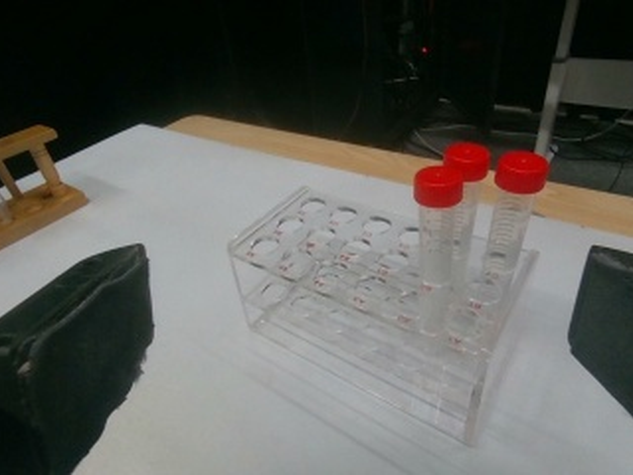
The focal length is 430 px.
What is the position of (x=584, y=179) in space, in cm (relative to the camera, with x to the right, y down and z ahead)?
(95.4, -20.8, 152.2)

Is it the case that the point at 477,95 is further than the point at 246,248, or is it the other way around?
the point at 477,95

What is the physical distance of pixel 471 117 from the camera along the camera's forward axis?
175.6 centimetres

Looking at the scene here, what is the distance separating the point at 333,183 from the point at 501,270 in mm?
255

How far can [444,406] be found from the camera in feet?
0.772

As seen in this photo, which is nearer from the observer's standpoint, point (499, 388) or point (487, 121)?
point (499, 388)

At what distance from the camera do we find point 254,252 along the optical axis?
0.259 metres

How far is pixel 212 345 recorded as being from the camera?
0.288 metres

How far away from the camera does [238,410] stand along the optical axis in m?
0.247

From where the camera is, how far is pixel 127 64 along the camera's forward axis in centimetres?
131.9

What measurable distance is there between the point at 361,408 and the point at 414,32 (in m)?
2.018

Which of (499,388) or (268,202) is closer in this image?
(499,388)

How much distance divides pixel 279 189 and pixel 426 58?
182.0 cm

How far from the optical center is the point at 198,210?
0.432 meters

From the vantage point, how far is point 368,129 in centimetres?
168.0

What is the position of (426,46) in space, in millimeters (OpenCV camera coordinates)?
(511, -890, 1993)

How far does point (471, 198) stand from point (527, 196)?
0.088 ft
